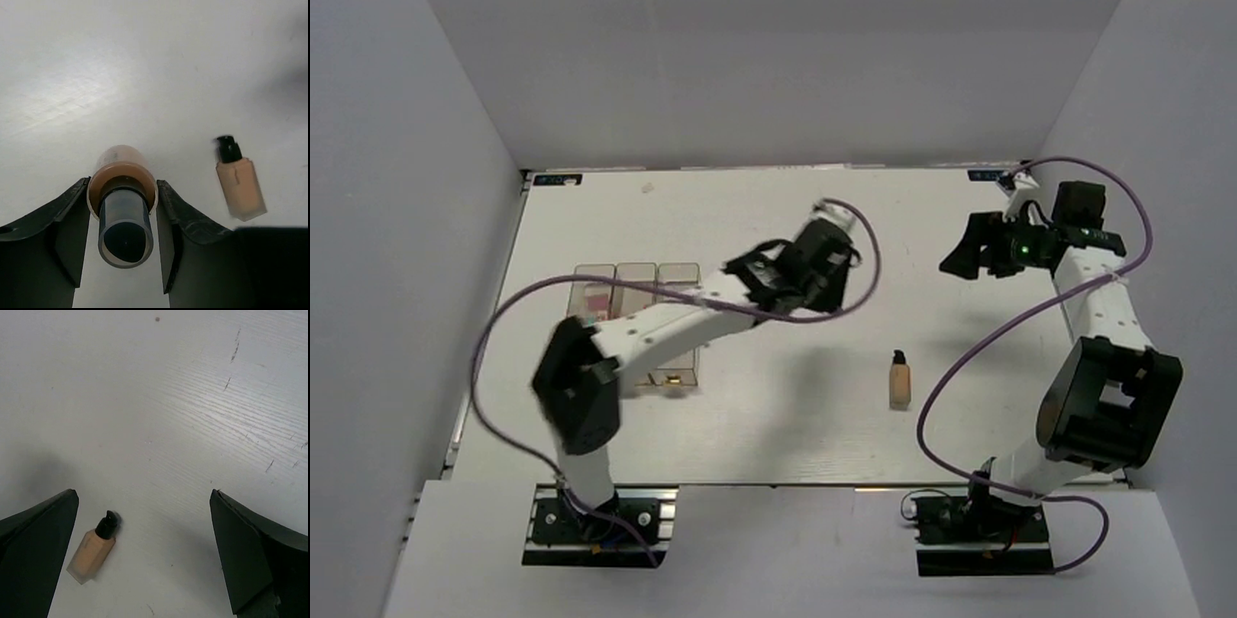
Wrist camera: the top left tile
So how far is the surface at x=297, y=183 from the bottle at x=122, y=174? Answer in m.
roughly 0.298 meters

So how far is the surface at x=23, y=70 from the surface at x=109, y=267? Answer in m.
roughly 0.245 meters

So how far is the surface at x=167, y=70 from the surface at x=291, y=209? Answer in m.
roughly 0.241 meters

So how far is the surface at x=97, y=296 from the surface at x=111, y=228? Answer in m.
roughly 0.257 meters

